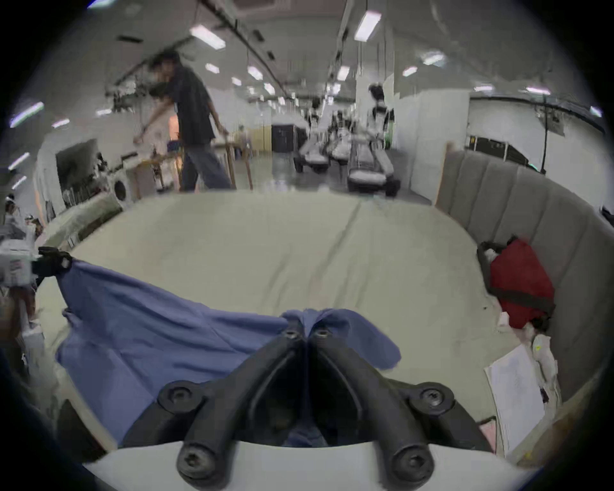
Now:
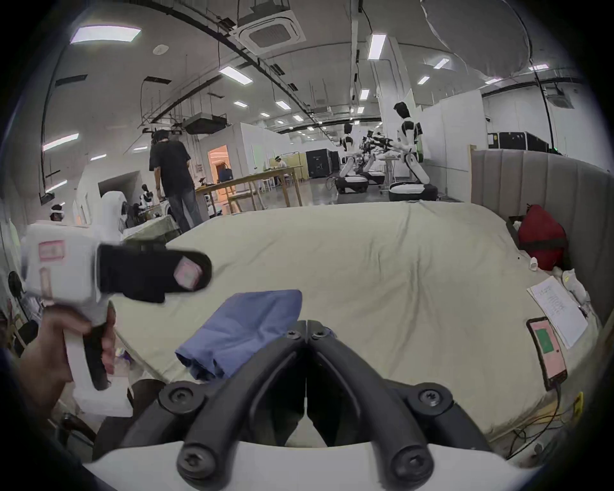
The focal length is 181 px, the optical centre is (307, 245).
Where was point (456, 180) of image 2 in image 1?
[422, 175]
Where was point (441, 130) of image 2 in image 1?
[416, 122]
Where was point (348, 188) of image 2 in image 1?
[307, 167]
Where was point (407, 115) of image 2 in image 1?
[380, 99]
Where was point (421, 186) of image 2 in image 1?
[383, 177]
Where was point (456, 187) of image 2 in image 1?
[422, 182]
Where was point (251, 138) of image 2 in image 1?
[218, 105]
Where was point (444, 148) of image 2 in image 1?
[416, 140]
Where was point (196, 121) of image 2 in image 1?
[162, 84]
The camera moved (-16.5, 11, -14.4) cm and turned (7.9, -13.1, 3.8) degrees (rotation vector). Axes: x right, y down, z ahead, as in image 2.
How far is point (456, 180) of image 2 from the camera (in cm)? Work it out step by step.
In image 1: (422, 175)
Lens distortion: too large to triangulate
Depth: about 219.3 cm
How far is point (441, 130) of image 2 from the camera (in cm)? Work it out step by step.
In image 1: (416, 122)
Lens distortion: too large to triangulate
Depth: about 214.6 cm
